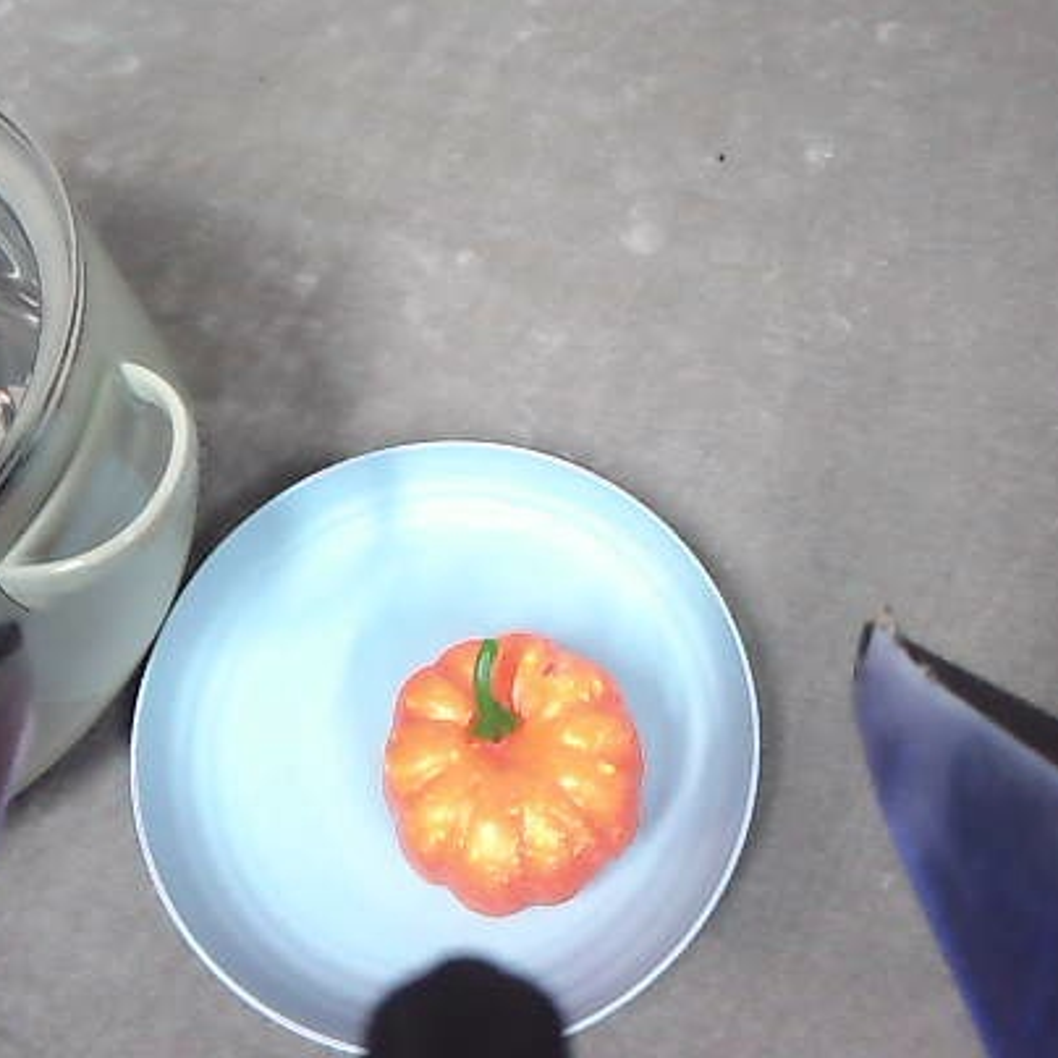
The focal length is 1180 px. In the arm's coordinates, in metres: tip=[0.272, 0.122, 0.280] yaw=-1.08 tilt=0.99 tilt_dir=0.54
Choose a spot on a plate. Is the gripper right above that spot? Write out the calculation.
Plate: at (271, 692)
Going straight down, the gripper lands at: (501, 1028)
Offset right in the picture: about -0.078 m
Offset up in the picture: about 0.104 m
Picture right, in the arm's axes = (cos(yaw), sin(yaw)) = (cos(-1.08), sin(-1.08)) = (0.471, -0.882)
Picture up, in the arm's axes = (-sin(yaw), cos(yaw)) = (0.882, 0.471)
Move = offset right * picture right + offset up * picture up = -0.078 * (0.471, -0.882) + 0.104 * (0.882, 0.471) = (0.055, 0.118) m
New position = tip + move = (0.272, 0.122) + (0.055, 0.118) = (0.327, 0.240) m
Length of the move = sqrt(0.055^2 + 0.118^2) = 0.130 m
Lined up (within 0.02 m)? 0.130 >= 0.02, so no
